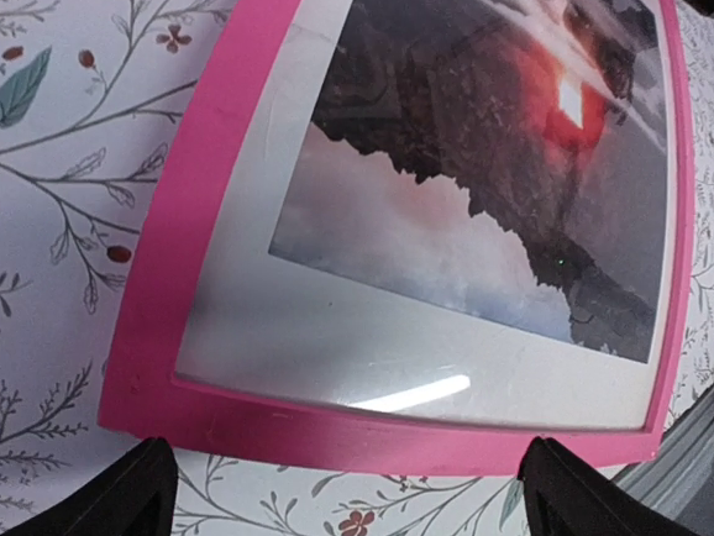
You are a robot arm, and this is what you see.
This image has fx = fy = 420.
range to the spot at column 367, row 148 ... 0.152 metres
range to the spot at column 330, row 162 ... 0.147 metres
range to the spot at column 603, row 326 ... 0.209 metres
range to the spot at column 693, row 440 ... 0.303 metres
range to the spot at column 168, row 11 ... 0.126 metres
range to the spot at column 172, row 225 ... 0.115 metres
